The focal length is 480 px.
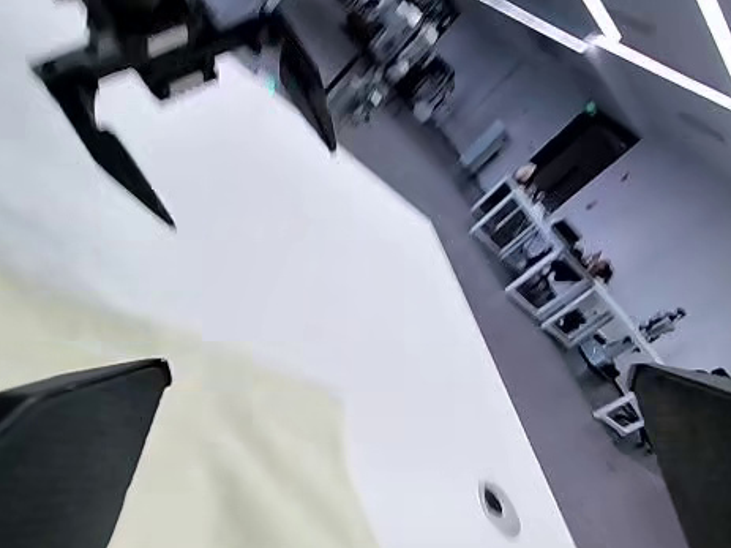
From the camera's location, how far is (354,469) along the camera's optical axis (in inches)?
12.78

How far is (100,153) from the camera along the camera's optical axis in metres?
0.28

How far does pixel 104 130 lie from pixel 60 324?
0.10 metres

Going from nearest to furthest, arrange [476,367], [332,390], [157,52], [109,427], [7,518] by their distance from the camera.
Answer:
[7,518], [109,427], [157,52], [332,390], [476,367]

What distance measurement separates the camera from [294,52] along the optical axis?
28.9 cm

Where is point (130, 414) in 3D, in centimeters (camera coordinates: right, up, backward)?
(-4.2, -2.5, -8.6)

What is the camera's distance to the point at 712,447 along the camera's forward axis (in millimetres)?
66

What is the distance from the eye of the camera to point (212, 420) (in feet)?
0.89

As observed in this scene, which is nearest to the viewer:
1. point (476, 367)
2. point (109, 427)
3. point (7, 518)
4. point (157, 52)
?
point (7, 518)

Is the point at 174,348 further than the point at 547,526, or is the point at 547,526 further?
the point at 547,526

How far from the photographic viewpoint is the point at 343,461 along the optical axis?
12.74 inches

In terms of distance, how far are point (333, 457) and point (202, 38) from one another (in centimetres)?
26.3

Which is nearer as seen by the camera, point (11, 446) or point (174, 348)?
point (11, 446)

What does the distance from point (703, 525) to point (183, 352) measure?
0.28 metres

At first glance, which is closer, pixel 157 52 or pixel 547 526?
pixel 157 52

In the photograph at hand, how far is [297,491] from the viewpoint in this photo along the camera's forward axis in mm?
275

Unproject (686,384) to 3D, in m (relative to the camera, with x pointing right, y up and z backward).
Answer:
(0.054, -0.018, -0.075)

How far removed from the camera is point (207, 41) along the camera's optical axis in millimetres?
294

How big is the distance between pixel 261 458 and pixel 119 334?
0.344 feet

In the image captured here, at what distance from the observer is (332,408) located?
36.0 centimetres

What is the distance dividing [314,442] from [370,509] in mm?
59

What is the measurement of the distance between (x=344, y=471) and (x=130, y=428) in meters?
0.26

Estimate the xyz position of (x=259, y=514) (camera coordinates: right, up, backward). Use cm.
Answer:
(-5.7, -12.8, -24.6)
